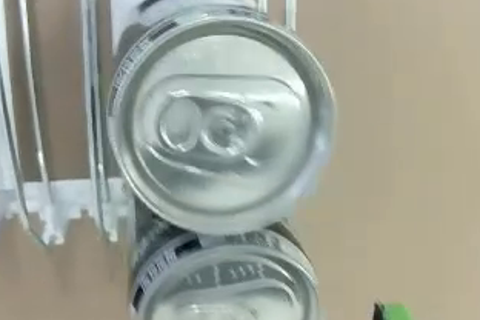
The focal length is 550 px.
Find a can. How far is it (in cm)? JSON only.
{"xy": [220, 108], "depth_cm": 12.9}
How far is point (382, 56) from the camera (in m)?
0.283
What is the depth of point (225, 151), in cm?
13.2
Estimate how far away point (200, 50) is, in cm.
12.5
